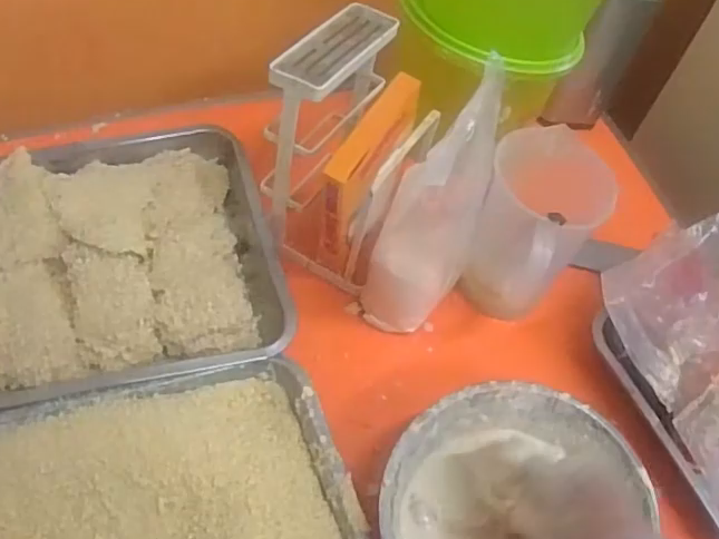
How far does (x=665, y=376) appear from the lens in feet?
1.849

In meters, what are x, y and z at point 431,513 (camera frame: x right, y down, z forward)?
(0.059, 0.198, 0.531)

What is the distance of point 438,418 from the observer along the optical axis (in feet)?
1.772

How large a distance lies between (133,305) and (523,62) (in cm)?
45.1

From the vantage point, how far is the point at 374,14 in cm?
61.0

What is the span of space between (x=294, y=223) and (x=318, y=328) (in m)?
0.103

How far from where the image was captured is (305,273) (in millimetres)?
656

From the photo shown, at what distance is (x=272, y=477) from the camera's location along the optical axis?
1.681 feet

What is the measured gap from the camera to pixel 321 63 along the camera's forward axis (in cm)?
55.1

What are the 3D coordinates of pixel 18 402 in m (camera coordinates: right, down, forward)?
(-0.276, 0.105, 0.498)

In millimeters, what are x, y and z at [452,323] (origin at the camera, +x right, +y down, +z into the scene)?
(92, 54, 678)

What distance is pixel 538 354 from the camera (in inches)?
26.70

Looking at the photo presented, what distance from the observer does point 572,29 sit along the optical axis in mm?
649

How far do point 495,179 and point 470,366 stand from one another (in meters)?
0.188

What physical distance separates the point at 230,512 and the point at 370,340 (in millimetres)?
224

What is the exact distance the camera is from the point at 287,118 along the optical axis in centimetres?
55.5
